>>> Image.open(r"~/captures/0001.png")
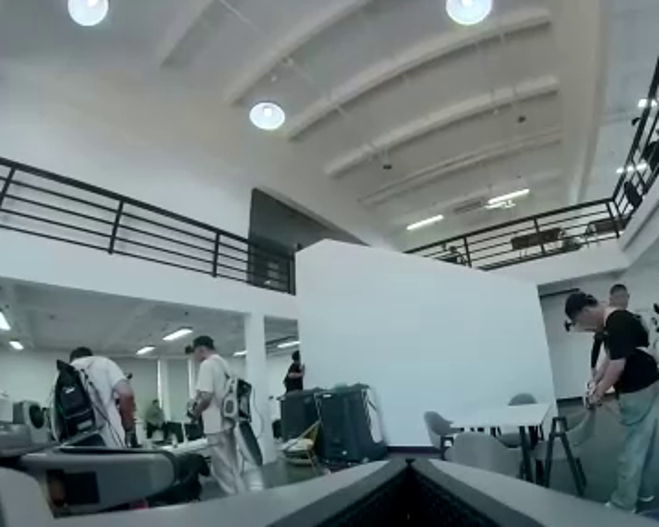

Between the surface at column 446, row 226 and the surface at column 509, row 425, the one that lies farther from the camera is the surface at column 446, row 226.
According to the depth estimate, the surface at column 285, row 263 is 18.3 ft from the camera.
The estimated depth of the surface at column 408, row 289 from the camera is 11.7 ft.
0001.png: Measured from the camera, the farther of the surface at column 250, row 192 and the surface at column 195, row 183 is the surface at column 250, row 192.
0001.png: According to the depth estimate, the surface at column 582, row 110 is 10.4 ft from the camera.
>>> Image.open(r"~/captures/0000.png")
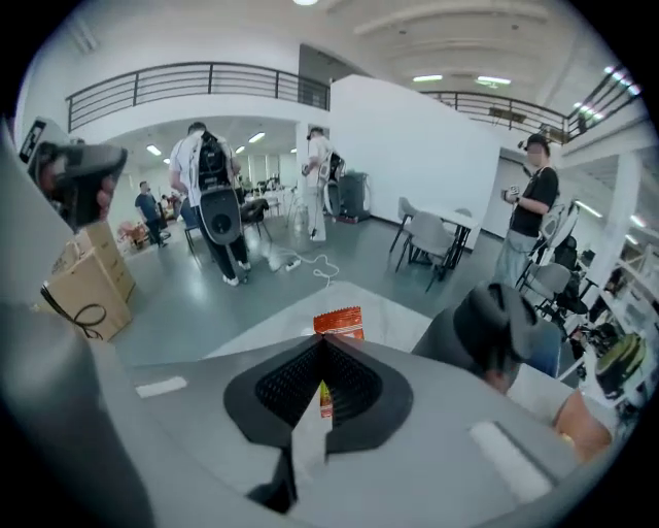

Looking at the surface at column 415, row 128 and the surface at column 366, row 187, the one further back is the surface at column 366, row 187.
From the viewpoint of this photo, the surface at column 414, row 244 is 5.0 ft away.
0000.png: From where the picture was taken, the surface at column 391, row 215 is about 10.3 ft away.
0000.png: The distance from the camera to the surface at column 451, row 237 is 3.9 ft.
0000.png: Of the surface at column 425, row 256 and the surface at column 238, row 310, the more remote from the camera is the surface at column 425, row 256.
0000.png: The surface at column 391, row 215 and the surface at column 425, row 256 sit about 4.8 ft from each other.
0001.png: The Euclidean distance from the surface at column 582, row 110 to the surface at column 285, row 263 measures 19.3 ft.
